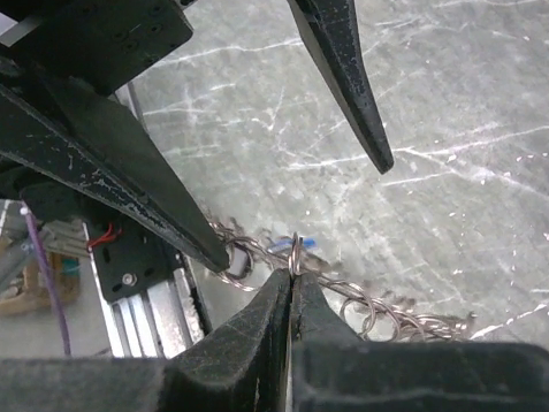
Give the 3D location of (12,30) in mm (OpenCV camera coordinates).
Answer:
(-74, -50, 136)

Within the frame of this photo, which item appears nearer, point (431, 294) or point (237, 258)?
point (431, 294)

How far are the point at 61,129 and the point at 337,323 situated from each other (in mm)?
87

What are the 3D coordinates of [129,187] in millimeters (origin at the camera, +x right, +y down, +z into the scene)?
(-43, -6, 139)

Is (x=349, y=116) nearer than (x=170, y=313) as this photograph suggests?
Yes

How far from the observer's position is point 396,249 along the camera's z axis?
0.365 meters

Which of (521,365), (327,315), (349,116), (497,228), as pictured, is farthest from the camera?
(497,228)

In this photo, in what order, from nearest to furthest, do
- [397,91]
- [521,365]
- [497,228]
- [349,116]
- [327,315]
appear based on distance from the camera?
[521,365] < [327,315] < [349,116] < [497,228] < [397,91]

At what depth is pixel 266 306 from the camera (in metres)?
0.108

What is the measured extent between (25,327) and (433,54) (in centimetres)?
145.7

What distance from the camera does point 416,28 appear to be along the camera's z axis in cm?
41.7

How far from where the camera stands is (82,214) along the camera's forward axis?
405mm

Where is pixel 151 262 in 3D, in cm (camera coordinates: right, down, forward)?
(-11.2, 5.3, 42.4)

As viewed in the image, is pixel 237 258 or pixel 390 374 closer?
pixel 390 374

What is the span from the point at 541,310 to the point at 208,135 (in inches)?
13.06

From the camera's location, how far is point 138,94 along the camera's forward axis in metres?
0.501

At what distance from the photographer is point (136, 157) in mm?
154

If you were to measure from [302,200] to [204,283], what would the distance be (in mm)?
116

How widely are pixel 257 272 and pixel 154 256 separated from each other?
0.322 feet

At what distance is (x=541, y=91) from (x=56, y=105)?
0.373m

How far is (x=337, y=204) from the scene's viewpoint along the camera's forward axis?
0.393 metres

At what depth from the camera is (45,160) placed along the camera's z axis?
126mm

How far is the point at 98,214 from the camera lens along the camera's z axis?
0.429 meters
